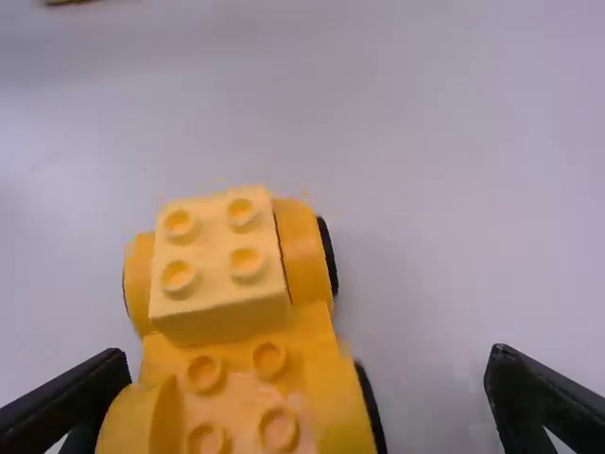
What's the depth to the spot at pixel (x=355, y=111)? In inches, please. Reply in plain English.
Judging by eye, the spot at pixel (x=355, y=111) is 8 inches from the camera.
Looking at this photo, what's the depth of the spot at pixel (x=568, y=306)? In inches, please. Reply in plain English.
The photo places the spot at pixel (x=568, y=306) at a depth of 5 inches.
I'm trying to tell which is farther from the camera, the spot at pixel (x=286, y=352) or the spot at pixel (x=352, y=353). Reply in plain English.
Of the spot at pixel (x=286, y=352) and the spot at pixel (x=352, y=353), the one with the larger depth is the spot at pixel (x=352, y=353).
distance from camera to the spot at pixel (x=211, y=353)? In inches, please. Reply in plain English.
The spot at pixel (x=211, y=353) appears at a camera distance of 4 inches.
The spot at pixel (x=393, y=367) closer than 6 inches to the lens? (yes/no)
Yes.
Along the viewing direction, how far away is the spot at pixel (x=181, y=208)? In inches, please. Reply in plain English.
The distance from the camera to the spot at pixel (x=181, y=208) is 4 inches.
